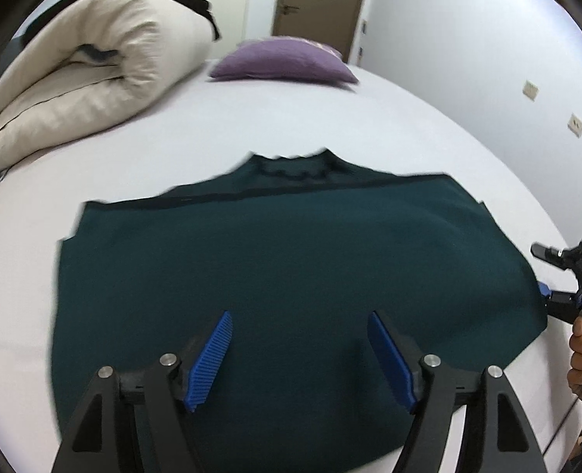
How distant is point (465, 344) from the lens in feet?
0.409

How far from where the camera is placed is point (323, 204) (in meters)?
0.217

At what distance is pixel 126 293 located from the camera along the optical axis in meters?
0.143

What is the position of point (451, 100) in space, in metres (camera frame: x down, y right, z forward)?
(-0.921, 1.049, 1.094)

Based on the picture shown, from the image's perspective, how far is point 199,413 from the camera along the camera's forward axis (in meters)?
0.098

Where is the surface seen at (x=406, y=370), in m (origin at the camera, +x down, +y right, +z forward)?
(0.046, 0.040, 0.065)

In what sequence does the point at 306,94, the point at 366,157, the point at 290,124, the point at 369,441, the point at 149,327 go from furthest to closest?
1. the point at 306,94
2. the point at 290,124
3. the point at 366,157
4. the point at 149,327
5. the point at 369,441

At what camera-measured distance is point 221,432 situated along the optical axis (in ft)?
0.308

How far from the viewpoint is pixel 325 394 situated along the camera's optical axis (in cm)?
11.0

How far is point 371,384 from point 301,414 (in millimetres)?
44

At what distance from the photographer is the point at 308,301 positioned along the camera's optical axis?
0.152m

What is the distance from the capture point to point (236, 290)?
0.154 metres

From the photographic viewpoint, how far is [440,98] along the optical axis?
118.1 cm

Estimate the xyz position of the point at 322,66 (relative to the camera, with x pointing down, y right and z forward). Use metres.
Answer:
(-0.485, 0.083, 0.535)

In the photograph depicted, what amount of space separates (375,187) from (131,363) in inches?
10.83

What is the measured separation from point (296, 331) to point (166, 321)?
0.285 ft

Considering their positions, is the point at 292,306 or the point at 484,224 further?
the point at 484,224

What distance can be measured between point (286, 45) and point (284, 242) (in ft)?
2.211

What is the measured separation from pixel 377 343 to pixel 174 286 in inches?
5.39

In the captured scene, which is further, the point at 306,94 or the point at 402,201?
the point at 306,94

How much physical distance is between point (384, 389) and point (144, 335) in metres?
0.156

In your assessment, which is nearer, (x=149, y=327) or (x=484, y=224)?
(x=149, y=327)

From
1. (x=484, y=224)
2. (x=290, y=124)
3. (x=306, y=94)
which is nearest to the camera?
(x=484, y=224)
